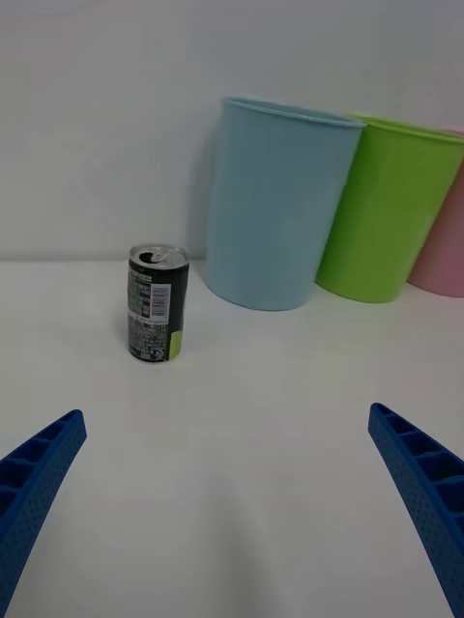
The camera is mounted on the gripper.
the can at (158, 302) z-depth ... 0.328m
depth reading for the point at (365, 163) ... 0.460m
spatial distance the point at (72, 349) to the can at (158, 302) ... 0.105m
far object the point at (136, 307) vs the point at (380, 21) ... the point at (380, 21)
larger camera distance the point at (268, 429) or the point at (222, 350) ... the point at (222, 350)
